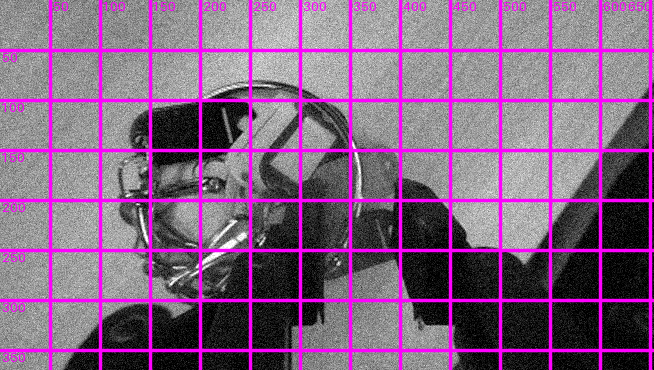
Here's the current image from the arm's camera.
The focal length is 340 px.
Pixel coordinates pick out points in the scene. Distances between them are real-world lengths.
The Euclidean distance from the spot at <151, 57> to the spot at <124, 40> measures 0.5 inches.
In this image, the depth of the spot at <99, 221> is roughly 5.1 inches.
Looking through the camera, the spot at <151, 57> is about 5.2 inches away.
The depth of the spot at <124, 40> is 5.2 inches.
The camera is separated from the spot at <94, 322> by 5.1 inches.
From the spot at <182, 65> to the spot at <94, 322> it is 4.2 inches.
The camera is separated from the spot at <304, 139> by 5.2 inches.
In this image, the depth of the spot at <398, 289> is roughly 5.9 inches.
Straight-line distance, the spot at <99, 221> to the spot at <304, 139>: 3.4 inches.
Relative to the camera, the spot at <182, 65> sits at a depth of 5.3 inches.
